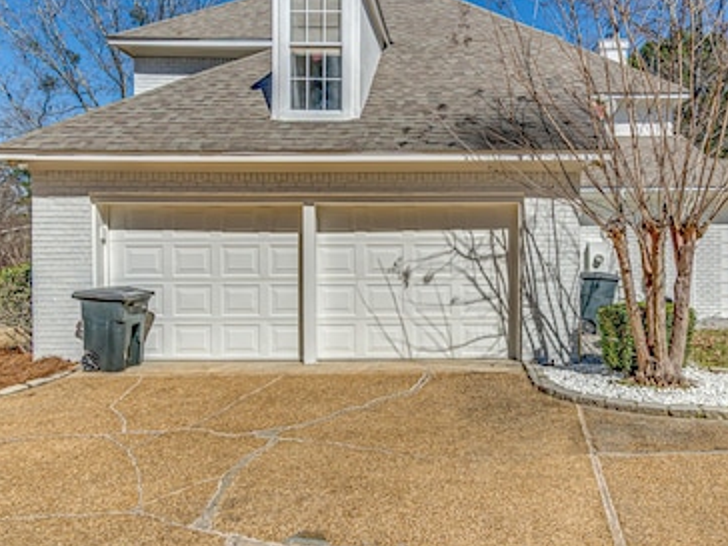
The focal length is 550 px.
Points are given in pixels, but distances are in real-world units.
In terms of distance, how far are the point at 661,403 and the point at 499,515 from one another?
2807 mm

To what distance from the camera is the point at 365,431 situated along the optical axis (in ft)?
16.5

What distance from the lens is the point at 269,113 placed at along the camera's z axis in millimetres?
8137

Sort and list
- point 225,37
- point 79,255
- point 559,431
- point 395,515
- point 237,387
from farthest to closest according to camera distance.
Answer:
1. point 225,37
2. point 79,255
3. point 237,387
4. point 559,431
5. point 395,515

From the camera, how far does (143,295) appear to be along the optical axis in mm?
7751

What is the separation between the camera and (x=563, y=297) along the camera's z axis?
6965mm

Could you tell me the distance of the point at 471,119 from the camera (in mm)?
7483

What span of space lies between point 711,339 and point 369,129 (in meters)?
6.85

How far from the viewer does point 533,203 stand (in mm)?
6952

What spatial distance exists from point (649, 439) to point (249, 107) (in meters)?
6.86

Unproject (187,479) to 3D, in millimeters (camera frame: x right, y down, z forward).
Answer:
(-1222, 1476, 4248)

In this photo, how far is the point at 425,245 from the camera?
298 inches

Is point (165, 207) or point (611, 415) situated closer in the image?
point (611, 415)

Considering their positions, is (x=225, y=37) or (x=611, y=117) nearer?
(x=611, y=117)

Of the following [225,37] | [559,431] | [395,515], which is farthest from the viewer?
[225,37]

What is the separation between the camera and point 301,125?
25.5ft

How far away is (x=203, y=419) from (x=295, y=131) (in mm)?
3928

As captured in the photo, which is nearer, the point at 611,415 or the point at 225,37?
the point at 611,415

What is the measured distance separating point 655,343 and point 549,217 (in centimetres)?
215

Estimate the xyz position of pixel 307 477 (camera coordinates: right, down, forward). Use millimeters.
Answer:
(-375, 1470, 4116)

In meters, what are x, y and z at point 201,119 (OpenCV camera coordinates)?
(-2.18, -2.15, 8.08)

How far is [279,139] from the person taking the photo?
24.5 feet

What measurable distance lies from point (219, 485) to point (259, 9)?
10.5 metres
